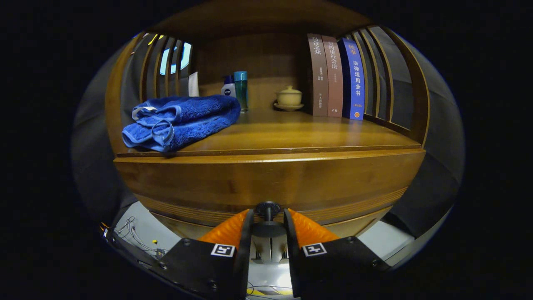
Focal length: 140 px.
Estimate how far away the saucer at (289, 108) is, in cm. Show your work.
Actual span ≈ 6.9 cm
Edges: (275, 106), (301, 107)
Span in the image = sqrt((301 - 275)^2 + (107 - 106)^2) = 26 px
Depth = focal length * actual span / span in the image = 140 * 6.9 / 26 = 37.2 cm
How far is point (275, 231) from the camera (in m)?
0.104
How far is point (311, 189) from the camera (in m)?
0.122
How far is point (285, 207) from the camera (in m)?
0.132
